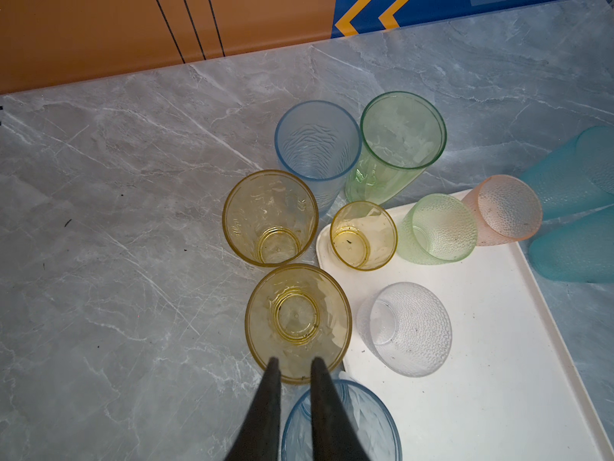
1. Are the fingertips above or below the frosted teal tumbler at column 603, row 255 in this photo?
below
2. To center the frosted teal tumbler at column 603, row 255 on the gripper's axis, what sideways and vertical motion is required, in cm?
right 33 centimetres, down 6 centimetres
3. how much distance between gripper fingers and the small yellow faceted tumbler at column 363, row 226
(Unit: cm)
27 centimetres
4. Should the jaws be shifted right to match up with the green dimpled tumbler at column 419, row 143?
yes
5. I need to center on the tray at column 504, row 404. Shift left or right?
right
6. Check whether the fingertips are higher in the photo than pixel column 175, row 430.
yes
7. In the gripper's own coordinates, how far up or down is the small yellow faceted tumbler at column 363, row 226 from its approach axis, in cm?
down 7 centimetres
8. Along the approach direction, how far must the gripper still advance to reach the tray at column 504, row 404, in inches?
5 inches
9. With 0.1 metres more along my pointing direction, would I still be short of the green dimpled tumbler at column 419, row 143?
yes
